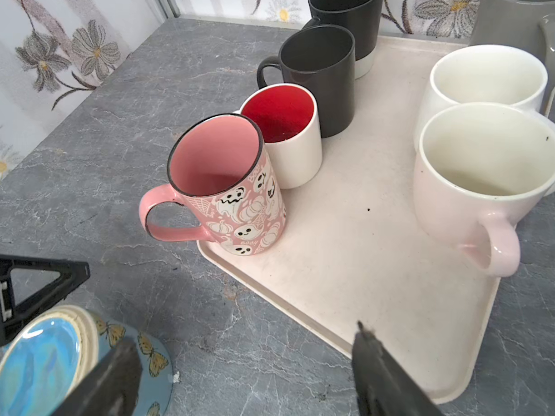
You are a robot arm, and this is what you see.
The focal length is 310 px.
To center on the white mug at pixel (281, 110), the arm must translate right.
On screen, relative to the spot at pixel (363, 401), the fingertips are higher.
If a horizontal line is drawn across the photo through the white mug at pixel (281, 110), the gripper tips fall below it.
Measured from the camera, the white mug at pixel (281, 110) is 14 in away.
